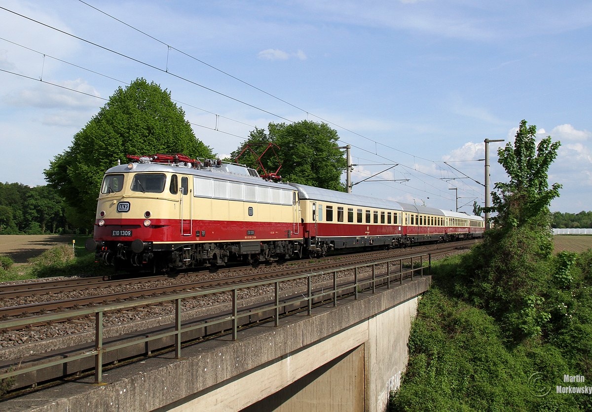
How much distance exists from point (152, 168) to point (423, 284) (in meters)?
9.89

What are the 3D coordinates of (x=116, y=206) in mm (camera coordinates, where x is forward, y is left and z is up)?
(13922, 5607, -8)

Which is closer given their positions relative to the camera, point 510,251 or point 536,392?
point 536,392

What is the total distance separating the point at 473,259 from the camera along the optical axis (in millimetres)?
16609

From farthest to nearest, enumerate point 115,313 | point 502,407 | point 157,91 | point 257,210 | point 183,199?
point 157,91, point 257,210, point 183,199, point 502,407, point 115,313

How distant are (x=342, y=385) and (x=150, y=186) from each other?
818 cm

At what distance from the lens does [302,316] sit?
27.0 feet

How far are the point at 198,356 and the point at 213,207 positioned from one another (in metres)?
10.4

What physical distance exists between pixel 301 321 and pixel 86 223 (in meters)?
42.0

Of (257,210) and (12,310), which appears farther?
(257,210)

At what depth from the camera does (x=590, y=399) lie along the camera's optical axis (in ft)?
40.7

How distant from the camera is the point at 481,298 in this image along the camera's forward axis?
613 inches

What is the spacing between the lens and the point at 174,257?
46.4ft

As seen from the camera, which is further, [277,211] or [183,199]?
[277,211]

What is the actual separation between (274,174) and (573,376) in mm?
14127

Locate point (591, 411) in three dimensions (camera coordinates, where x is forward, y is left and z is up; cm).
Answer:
(1212, -805, -561)

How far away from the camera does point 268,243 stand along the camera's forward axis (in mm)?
19250

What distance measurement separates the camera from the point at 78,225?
55.6 meters

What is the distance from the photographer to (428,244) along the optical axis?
146 ft

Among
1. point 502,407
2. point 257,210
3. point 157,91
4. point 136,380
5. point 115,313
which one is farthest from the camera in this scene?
point 157,91

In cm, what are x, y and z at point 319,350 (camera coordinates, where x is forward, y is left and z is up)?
(861, -45, -279)

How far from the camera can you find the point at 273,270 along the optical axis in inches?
636

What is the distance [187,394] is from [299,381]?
15.9ft
